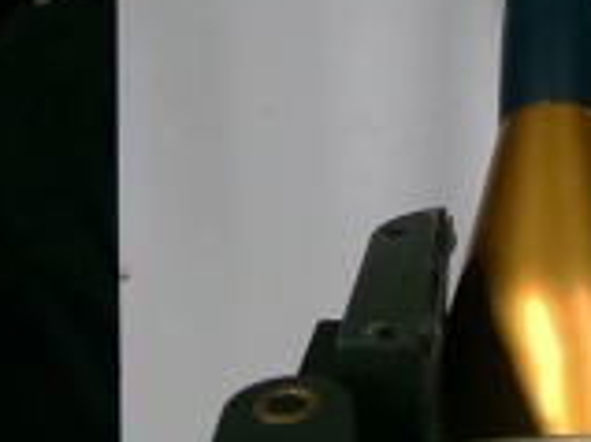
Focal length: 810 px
### Find the distance between the spot at pixel column 1, row 183 and the camera.
A: 33.6cm
B: 63.5cm
C: 120.1cm
D: 227.0cm
A

### Find the distance between the spot at pixel column 180, row 332 and the camera.
A: 21.0cm
B: 43.3cm
A

### Find the distance between the spot at pixel column 98, row 332 and the camera.
A: 30.7cm
B: 56.6cm
A

### Find the distance between the spot at pixel column 236, row 217 and the camera.
A: 21.6cm
B: 10.1cm
A

### Find the distance between the spot at pixel column 9, row 61 and the camera.
A: 36.2cm
B: 61.9cm
C: 21.2cm
D: 12.4cm
A

### Find the distance between the spot at pixel column 50, row 410 and the camera.
A: 123.4cm
B: 60.8cm
C: 30.0cm
C

### What depth would a depth sensor at the camera report for the spot at pixel column 347, row 187?
A: 12.6cm
B: 20.8cm
B

### How far do you reckon the spot at pixel column 236, row 217 is from the spot at pixel column 50, row 410?
A: 40.2cm
B: 12.6cm
C: 71.8cm
D: 22.5cm
B

